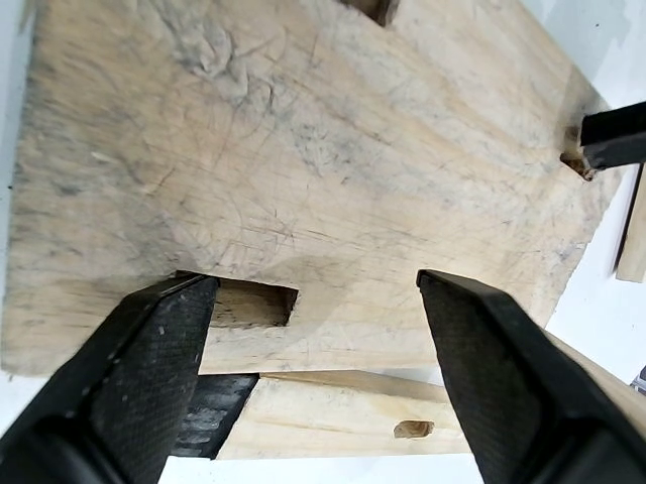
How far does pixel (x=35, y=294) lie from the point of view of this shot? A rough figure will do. 7 cm
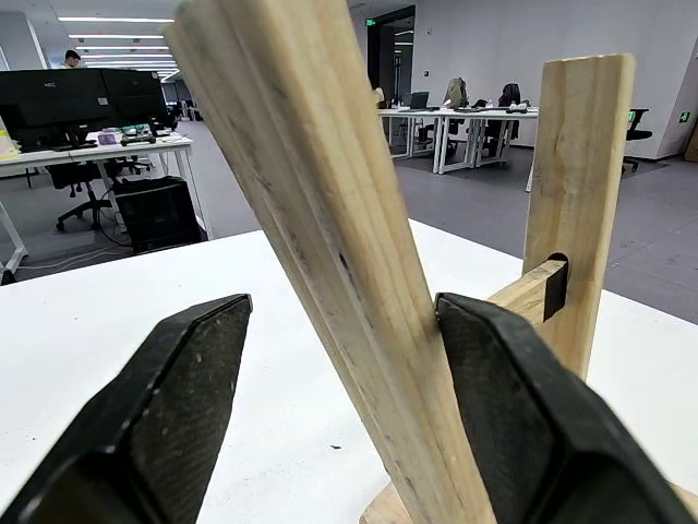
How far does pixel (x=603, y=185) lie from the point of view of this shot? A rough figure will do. 14 cm
